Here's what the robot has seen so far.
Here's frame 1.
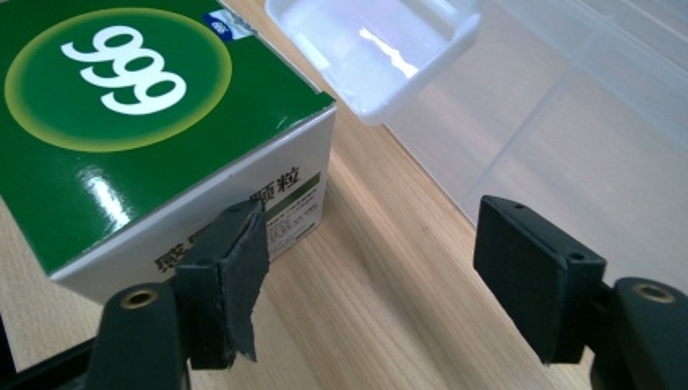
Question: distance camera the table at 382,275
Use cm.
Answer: 15.4 cm

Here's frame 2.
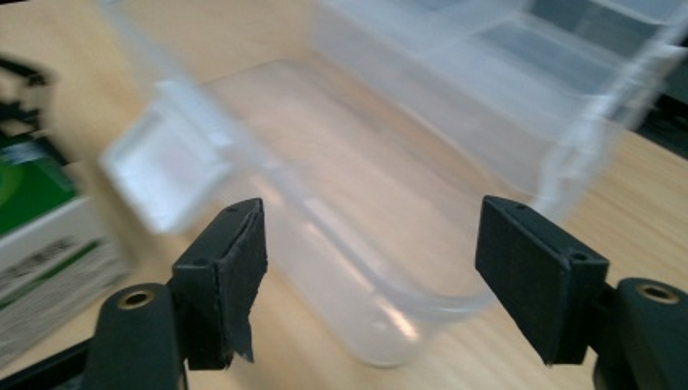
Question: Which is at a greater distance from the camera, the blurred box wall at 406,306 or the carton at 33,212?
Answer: The blurred box wall

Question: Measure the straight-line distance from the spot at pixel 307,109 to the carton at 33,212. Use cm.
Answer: 23.1 cm

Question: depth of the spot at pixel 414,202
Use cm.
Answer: 28.6 cm

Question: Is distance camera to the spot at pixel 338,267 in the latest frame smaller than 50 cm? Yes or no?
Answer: Yes

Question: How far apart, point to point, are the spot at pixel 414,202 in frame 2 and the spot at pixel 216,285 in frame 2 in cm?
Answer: 23.8 cm

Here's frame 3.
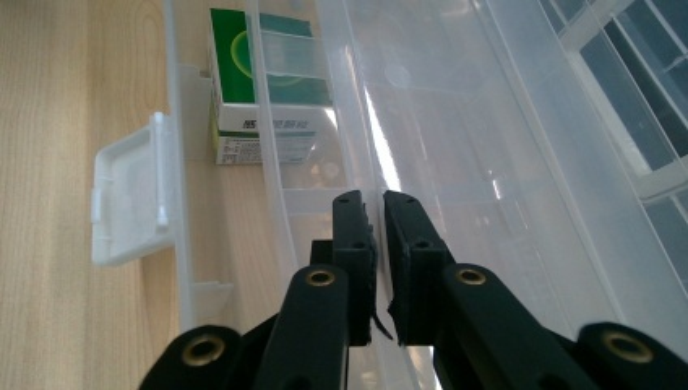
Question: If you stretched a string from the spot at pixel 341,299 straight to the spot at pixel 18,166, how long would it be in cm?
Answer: 27.6 cm

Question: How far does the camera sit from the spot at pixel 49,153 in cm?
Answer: 24.3 cm

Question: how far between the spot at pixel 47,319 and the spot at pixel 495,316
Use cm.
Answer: 25.2 cm

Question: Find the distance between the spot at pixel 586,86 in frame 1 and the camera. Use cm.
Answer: 23.4 cm

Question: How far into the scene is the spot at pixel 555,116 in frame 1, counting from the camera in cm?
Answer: 21.7 cm

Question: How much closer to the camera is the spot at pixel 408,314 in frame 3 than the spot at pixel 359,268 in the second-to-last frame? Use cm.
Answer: 16.6 cm

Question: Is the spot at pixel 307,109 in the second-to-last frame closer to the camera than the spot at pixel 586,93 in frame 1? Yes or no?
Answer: No

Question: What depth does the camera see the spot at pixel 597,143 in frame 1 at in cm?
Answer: 20.9 cm

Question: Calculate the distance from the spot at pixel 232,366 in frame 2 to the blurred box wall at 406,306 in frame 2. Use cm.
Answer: 11.1 cm

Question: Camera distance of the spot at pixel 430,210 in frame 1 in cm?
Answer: 17.3 cm

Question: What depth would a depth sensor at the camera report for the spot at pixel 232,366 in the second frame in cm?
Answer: 19.5 cm

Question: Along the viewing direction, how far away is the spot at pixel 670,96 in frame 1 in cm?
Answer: 23.8 cm

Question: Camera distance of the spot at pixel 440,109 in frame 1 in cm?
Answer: 20.8 cm

